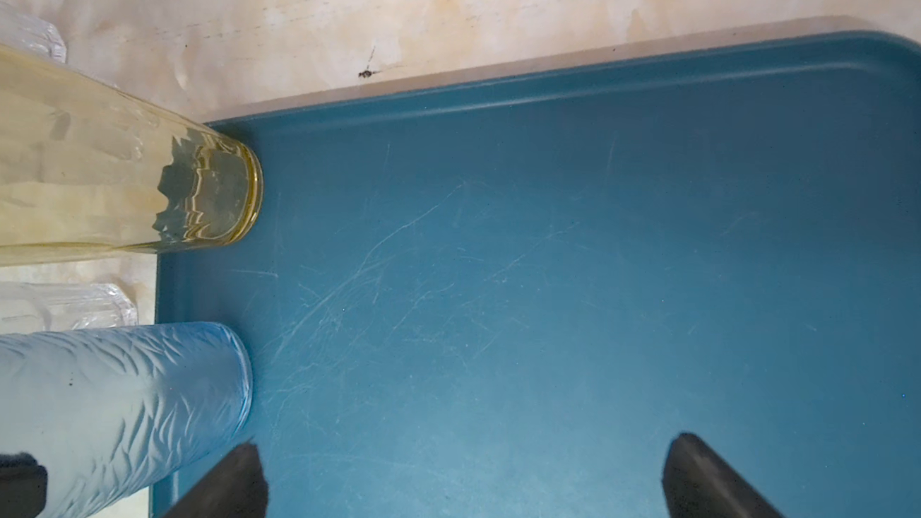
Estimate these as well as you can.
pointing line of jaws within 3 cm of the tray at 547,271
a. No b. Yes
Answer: a
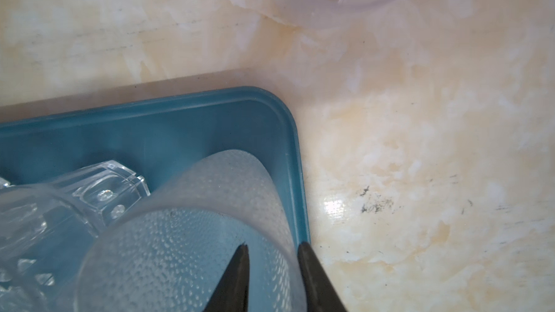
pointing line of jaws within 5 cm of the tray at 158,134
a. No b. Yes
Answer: a
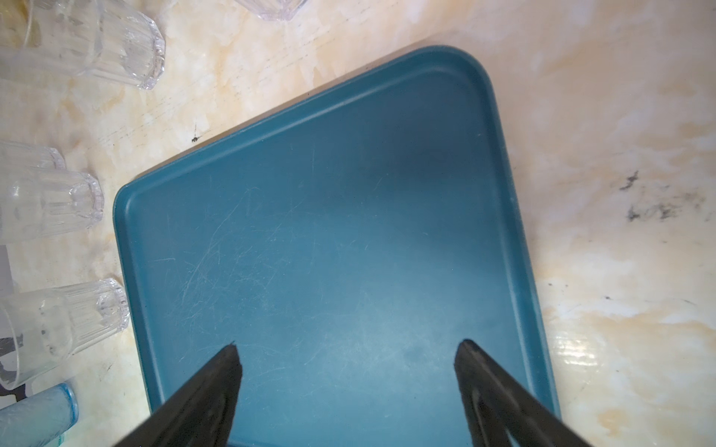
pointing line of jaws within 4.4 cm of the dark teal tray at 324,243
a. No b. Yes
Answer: b
